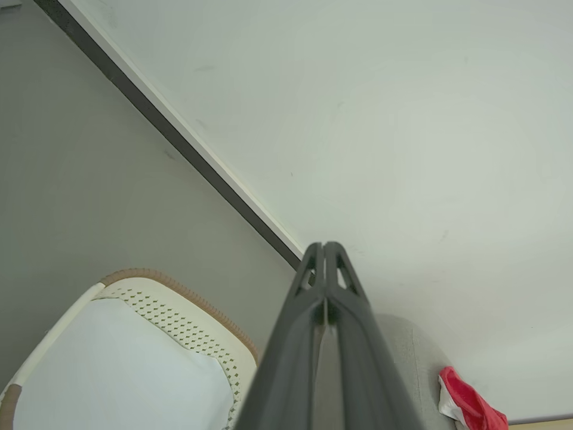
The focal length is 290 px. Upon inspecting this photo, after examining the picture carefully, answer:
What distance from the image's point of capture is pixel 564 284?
0.719m

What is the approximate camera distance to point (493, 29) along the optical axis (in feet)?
1.467

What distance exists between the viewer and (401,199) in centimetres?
68.1

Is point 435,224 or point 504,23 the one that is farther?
point 435,224

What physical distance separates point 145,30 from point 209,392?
66.5 cm

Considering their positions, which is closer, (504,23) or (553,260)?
(504,23)

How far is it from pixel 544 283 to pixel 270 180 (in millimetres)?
824

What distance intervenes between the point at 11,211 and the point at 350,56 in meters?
0.586

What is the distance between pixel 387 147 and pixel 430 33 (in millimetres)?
215

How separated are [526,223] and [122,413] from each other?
874 mm

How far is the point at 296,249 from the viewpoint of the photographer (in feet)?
2.778

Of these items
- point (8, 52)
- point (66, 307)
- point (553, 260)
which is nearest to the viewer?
point (66, 307)

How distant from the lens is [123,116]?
2.147 ft

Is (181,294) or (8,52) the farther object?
(8,52)

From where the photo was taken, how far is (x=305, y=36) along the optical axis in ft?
1.723

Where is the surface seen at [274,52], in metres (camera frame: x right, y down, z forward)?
(-0.022, -0.301, 0.554)

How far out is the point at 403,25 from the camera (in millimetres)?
479

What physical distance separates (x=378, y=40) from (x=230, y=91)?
0.988ft

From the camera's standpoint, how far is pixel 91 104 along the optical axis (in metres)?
0.605

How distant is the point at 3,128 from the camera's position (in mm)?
471

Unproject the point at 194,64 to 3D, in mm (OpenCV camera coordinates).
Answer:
(-180, -297, 600)

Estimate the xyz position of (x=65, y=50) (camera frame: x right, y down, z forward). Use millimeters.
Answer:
(-430, -321, 604)

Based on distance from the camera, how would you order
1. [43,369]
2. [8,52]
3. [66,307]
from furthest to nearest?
[8,52], [66,307], [43,369]
